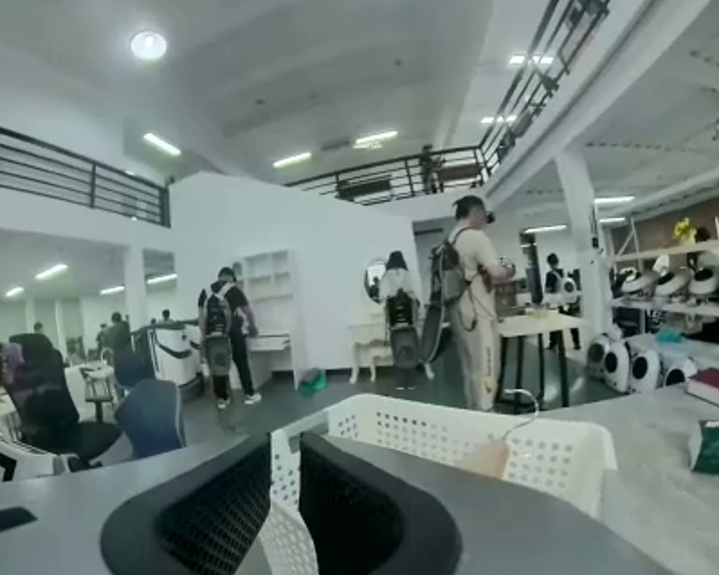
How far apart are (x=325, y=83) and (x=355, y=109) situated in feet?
3.911

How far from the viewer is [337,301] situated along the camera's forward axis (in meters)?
3.708

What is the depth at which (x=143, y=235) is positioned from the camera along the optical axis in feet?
11.266

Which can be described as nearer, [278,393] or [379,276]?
[278,393]

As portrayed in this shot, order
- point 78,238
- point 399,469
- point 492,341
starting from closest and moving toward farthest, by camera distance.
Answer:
1. point 399,469
2. point 492,341
3. point 78,238

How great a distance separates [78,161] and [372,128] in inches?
277.63

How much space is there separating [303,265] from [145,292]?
8.313 ft

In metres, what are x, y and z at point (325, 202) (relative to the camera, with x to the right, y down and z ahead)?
(-0.452, -1.205, 3.779)

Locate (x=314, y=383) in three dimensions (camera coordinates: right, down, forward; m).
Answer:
(-0.537, 1.216, 3.311)

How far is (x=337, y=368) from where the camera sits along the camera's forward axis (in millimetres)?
3681

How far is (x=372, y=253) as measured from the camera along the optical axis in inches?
147.53

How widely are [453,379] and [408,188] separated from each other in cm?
413.8

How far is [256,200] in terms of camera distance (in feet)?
12.560

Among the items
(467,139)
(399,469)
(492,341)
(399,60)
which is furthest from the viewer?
(467,139)

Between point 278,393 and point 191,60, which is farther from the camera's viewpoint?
point 191,60

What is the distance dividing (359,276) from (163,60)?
5.357 meters

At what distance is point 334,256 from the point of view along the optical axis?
12.276 feet

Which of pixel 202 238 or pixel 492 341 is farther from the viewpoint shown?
pixel 202 238

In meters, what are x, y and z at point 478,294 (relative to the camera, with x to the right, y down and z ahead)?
(0.820, 0.045, 1.896)

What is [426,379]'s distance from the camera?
3265 millimetres

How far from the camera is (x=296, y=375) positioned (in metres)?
3.289

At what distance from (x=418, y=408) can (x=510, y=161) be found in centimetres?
437.9

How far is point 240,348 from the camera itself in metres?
3.059
